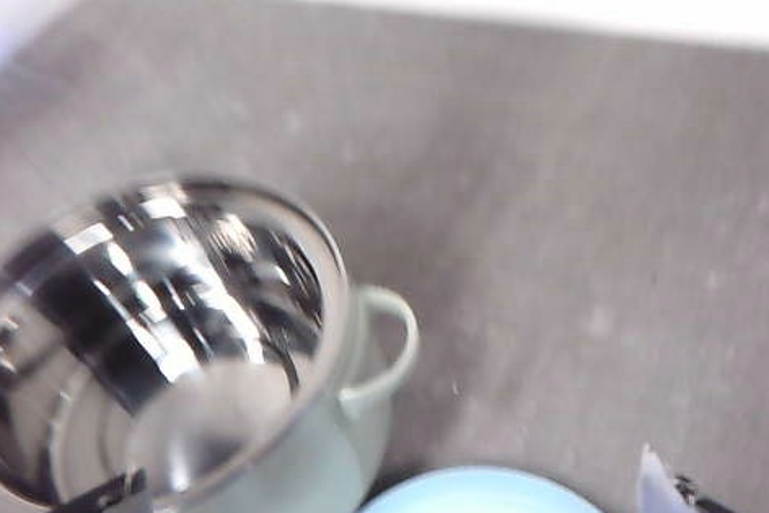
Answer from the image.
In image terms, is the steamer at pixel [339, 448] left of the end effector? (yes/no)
Yes.
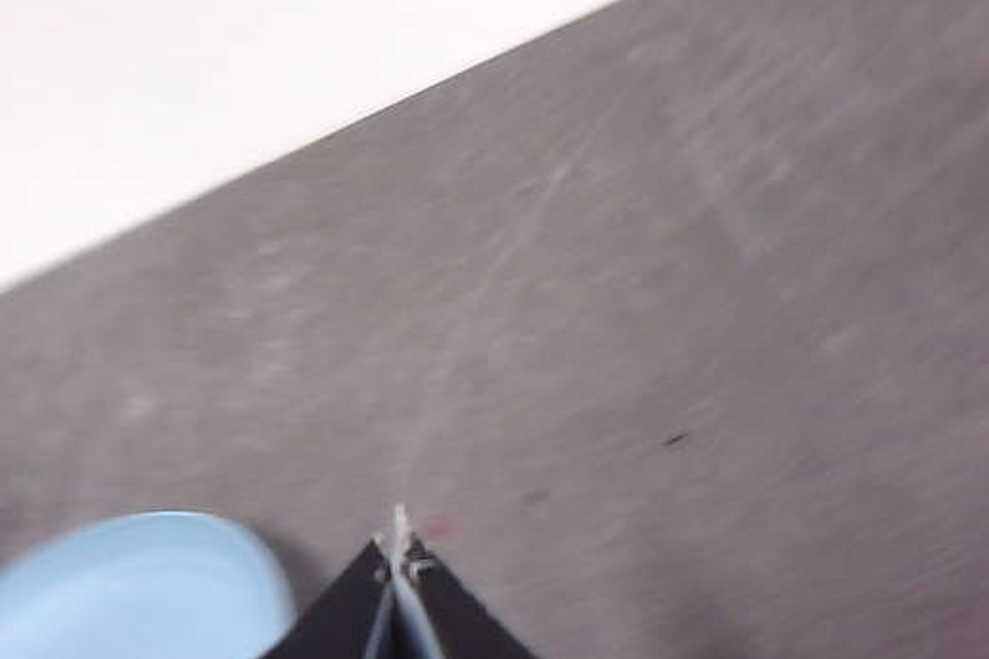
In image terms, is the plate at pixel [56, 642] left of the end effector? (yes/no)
Yes.
